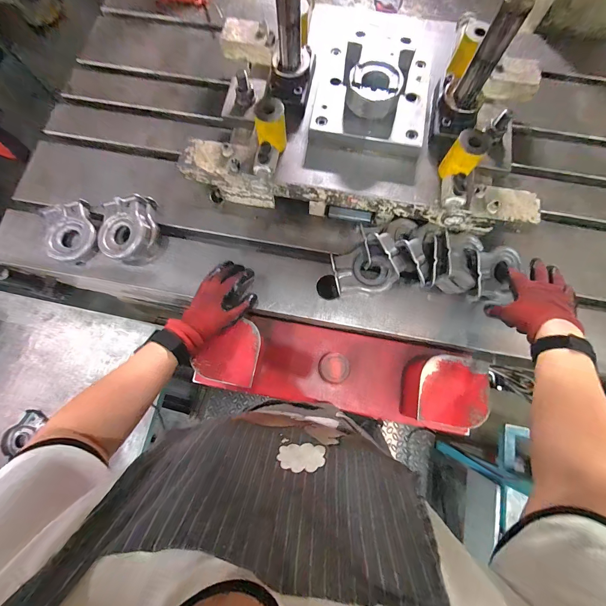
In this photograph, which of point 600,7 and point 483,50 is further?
point 600,7

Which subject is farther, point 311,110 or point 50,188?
point 50,188

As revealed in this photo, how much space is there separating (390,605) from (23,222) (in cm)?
82.5

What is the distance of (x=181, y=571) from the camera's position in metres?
0.170

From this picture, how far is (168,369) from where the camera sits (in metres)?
0.427

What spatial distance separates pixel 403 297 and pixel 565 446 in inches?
12.54

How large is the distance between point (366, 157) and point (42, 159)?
2.319 ft

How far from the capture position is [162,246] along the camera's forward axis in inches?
23.47

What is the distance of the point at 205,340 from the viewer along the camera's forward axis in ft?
1.518

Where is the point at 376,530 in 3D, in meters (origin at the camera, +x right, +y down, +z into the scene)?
(0.053, 0.162, 0.207)

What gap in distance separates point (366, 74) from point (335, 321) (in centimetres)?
43.6

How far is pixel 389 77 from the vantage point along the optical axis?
495mm

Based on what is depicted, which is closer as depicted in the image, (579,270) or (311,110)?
(311,110)

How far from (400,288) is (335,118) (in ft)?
1.096

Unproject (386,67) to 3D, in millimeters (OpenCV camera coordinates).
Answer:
(142, -401, 492)

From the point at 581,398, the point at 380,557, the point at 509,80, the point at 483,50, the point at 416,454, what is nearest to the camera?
the point at 380,557

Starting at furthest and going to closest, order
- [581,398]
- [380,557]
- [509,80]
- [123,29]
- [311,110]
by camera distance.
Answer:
[123,29] > [509,80] > [311,110] > [581,398] > [380,557]

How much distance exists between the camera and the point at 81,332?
36.66 inches

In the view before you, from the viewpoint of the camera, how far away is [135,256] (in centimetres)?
56.8

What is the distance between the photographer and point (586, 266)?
0.679m

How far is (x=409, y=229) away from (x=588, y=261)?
48.1 centimetres

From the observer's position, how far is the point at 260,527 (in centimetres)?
20.6

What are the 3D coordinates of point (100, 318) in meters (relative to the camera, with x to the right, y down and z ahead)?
(-0.661, 0.051, 0.946)
